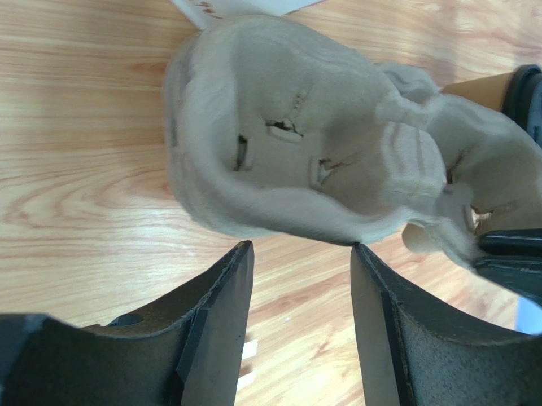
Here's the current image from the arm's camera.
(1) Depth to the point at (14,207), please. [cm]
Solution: Maybe 18.7 centimetres.
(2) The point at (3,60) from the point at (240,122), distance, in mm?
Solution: Roughly 109 millimetres.
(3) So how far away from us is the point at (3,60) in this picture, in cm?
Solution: The depth is 17.5 centimetres.
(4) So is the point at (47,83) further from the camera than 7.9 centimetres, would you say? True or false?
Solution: True.
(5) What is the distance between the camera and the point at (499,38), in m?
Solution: It's 0.440 metres away.
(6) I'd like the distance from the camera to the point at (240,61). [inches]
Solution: 6.5 inches from the camera.
